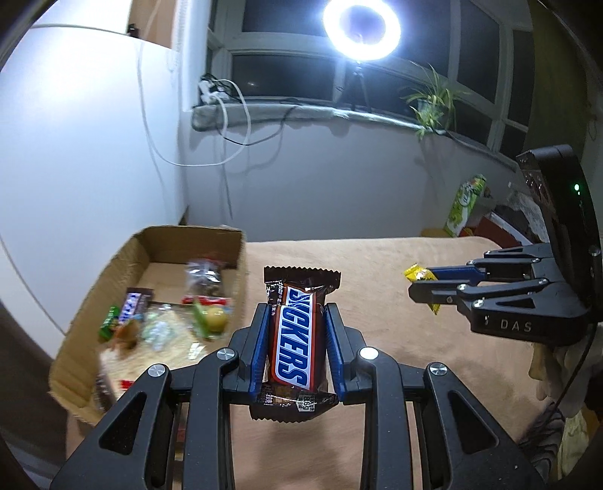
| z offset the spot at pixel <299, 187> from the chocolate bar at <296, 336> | 0.656 m. |
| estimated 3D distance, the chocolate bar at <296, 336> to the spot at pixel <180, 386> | 0.055 m. |
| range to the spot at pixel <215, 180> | 0.700 m. |
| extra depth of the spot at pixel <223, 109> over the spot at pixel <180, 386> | 0.494 m. |
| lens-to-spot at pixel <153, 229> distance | 0.279 m. |
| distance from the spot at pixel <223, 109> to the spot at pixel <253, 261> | 0.502 m. |
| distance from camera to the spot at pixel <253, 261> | 0.333 m. |
